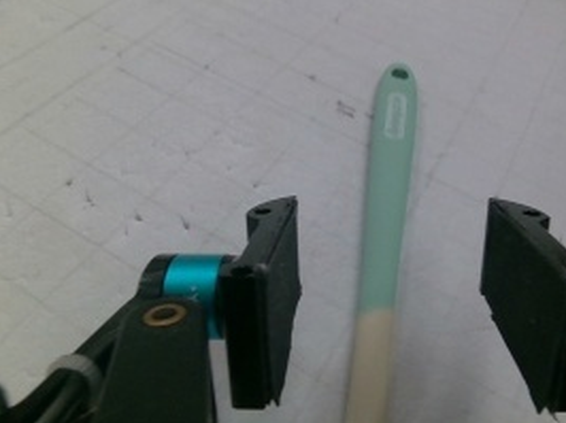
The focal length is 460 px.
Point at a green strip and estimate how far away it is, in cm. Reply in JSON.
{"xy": [394, 94], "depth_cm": 17.4}
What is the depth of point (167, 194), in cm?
14.3
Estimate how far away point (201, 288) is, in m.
0.078
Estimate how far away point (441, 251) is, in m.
0.145
